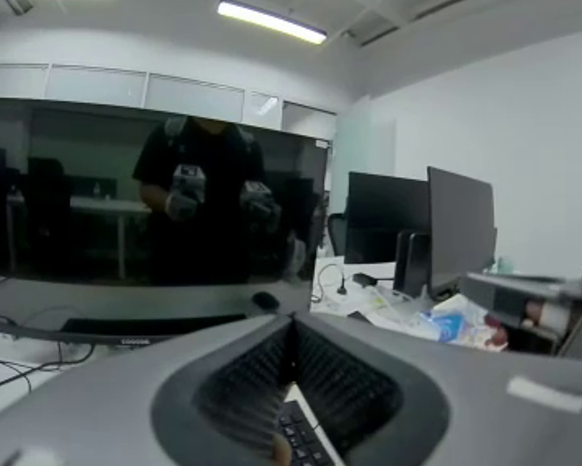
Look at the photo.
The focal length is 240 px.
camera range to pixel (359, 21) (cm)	263
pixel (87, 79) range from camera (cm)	188
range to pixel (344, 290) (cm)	84
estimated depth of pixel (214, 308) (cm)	39
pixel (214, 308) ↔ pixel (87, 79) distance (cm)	313
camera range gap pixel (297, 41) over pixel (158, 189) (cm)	245
